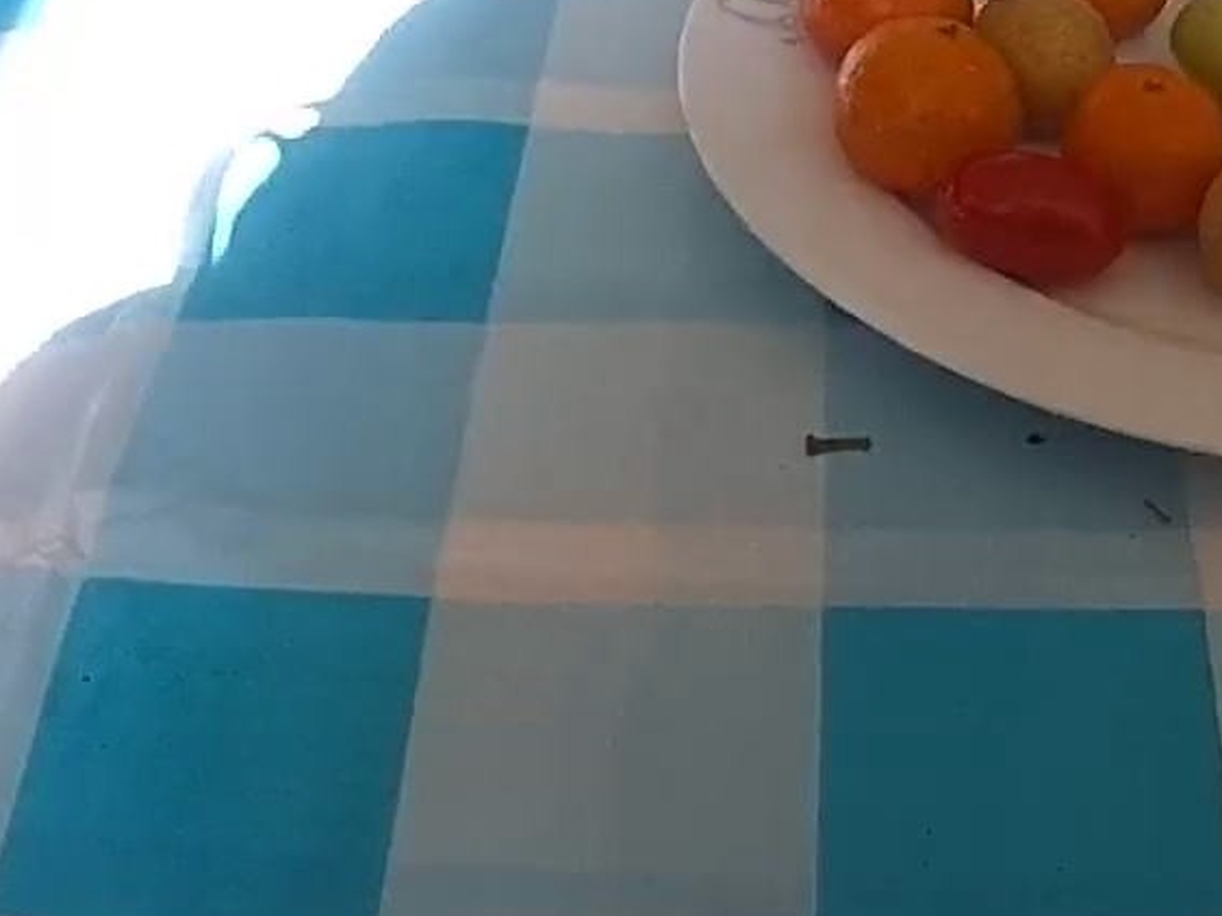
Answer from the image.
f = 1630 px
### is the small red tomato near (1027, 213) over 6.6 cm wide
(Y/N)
N

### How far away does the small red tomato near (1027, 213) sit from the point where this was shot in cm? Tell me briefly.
About 24.8 cm from the camera.

